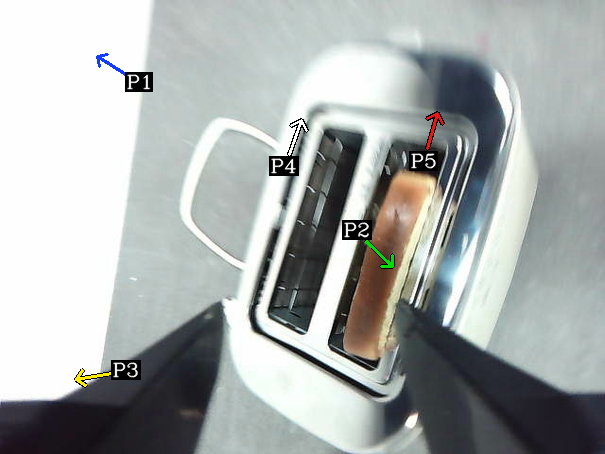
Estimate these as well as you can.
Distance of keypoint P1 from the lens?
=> 65.0 cm
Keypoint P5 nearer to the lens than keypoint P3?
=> yes
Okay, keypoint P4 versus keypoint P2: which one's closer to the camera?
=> keypoint P2
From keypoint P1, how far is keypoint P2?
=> 62.0 cm
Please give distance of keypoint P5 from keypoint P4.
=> 9.8 cm
